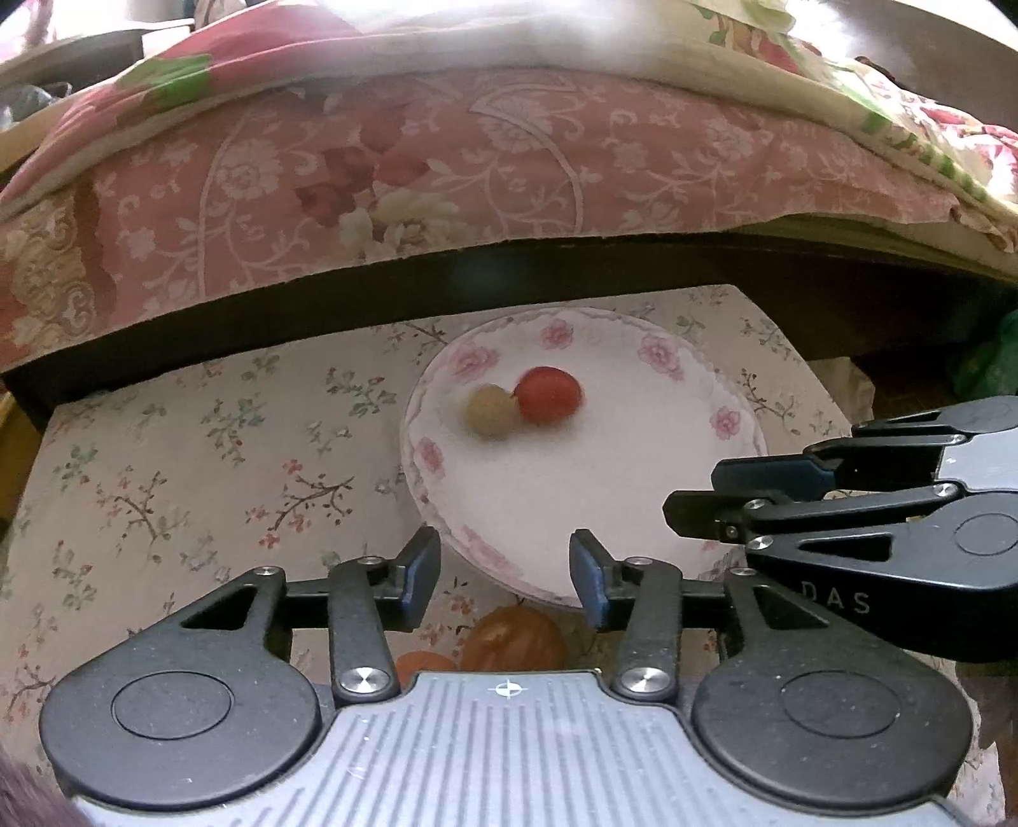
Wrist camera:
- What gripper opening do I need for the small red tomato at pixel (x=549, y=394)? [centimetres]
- 3 cm
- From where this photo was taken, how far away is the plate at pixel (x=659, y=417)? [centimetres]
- 26 cm
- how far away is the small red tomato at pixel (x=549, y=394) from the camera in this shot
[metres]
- 0.25 m
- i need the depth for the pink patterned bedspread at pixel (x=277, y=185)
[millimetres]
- 232 mm
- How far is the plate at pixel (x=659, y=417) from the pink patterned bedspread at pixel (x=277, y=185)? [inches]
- 10 in
